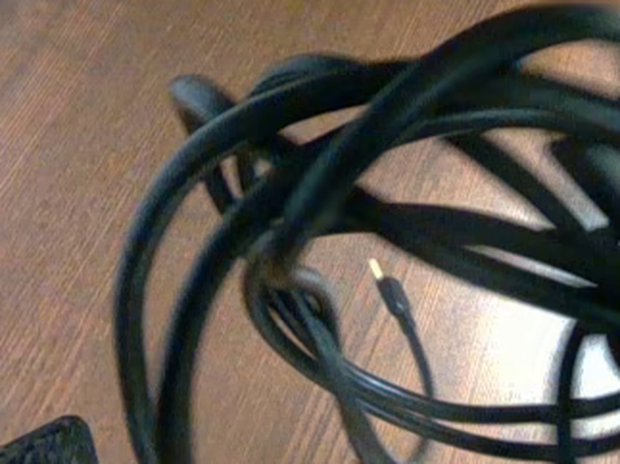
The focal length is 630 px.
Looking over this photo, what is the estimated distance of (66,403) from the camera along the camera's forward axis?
0.403 m

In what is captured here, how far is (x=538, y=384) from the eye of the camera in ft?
1.382

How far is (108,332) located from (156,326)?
29 mm

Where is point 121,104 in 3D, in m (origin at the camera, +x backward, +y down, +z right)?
(-0.481, -0.093, -0.134)

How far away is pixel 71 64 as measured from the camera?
1.612ft

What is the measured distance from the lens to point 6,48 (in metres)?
0.492

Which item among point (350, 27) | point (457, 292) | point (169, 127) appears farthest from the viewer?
point (350, 27)

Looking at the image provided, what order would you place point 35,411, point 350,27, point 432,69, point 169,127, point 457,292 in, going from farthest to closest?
point 350,27 > point 169,127 > point 457,292 > point 35,411 > point 432,69

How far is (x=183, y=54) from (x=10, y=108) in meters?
0.126

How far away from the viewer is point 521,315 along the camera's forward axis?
439 millimetres

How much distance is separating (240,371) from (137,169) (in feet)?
0.529

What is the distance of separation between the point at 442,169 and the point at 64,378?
0.297 meters

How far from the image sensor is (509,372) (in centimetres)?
42.3

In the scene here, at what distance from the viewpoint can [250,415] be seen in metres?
0.405

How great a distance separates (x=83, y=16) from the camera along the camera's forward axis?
0.507 meters

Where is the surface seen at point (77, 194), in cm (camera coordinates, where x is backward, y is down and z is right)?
(-45.4, -2.5, -15.5)

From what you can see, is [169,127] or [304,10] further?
[304,10]

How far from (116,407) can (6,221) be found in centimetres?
14.5

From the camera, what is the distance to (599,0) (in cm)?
55.9

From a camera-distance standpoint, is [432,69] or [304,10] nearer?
[432,69]

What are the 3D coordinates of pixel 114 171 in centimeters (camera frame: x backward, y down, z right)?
(-46.2, -4.2, -13.4)

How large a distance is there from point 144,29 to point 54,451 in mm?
467

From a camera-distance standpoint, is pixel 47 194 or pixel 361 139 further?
pixel 47 194
